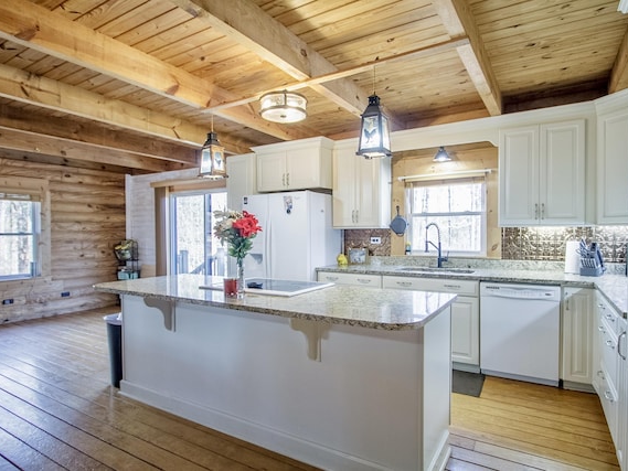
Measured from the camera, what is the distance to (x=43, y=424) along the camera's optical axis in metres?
2.59

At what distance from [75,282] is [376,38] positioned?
20.3 ft

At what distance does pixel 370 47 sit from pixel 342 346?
2.03 metres

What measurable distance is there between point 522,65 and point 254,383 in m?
3.08

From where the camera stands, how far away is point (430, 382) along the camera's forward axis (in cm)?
193

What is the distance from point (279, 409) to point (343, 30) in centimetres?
241

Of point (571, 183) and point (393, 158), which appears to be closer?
point (571, 183)

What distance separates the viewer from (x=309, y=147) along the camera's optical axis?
4.26 metres

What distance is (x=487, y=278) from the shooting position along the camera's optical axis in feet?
10.5

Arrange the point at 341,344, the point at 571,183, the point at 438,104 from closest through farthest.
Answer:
the point at 341,344 < the point at 571,183 < the point at 438,104

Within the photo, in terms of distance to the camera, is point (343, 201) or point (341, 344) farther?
point (343, 201)

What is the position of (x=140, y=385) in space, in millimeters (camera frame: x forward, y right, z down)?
(2968, -1355, 1176)

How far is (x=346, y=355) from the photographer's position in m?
2.03

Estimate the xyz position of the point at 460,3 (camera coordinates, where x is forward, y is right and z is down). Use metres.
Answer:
(1.97, 0.78, -1.24)

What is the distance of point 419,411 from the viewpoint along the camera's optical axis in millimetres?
1811

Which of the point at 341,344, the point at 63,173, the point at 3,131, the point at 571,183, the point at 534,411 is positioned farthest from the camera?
the point at 63,173

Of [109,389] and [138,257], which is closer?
[109,389]

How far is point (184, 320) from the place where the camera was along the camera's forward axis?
269 centimetres

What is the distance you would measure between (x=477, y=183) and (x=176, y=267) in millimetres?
5130

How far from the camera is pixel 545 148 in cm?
323

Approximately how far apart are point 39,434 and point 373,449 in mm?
2157

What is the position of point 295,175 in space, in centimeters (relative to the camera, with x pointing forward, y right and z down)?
(438, -22, -70)

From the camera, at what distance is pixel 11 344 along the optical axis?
4.45 m
